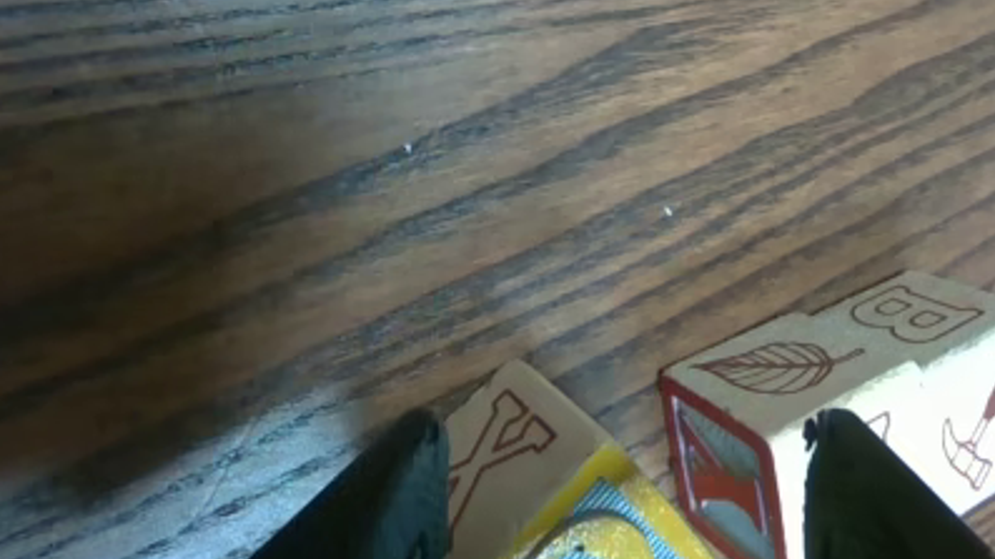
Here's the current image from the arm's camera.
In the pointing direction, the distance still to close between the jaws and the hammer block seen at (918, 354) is 3 cm.
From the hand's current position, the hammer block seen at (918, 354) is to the right.
